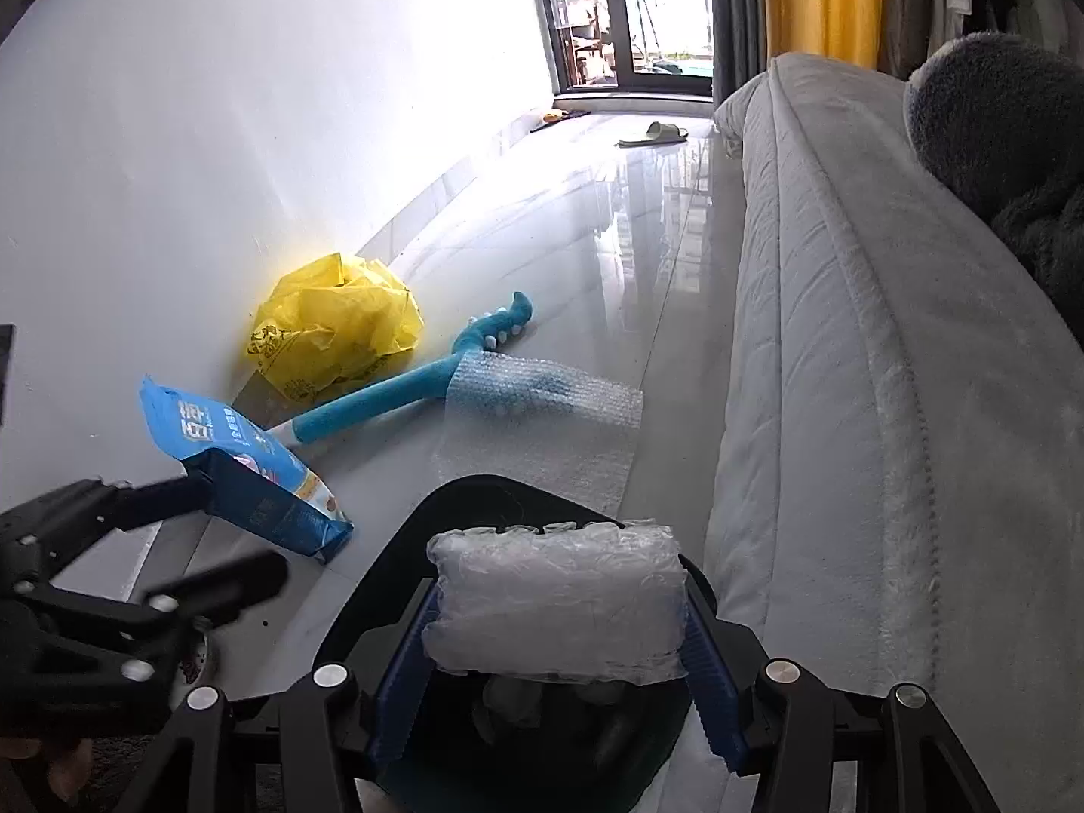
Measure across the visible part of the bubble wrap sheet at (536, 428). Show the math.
Physical size ~ 29.5 cm
Edges: (446, 409), (634, 450)
Apparent size = sqrt((634 - 446)**2 + (450 - 409)**2) = 192 px
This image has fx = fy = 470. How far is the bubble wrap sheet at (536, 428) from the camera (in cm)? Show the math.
Depth = focal length * physical size / apparent size = 470 * 29.5 / 192 = 72.2 cm
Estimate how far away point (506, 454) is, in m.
0.675
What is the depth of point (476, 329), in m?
0.785
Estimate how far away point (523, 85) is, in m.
1.392
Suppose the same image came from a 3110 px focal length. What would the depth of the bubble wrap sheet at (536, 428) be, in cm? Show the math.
Depth = focal length * physical size / apparent size = 3110 * 29.5 / 192 = 477.8 cm
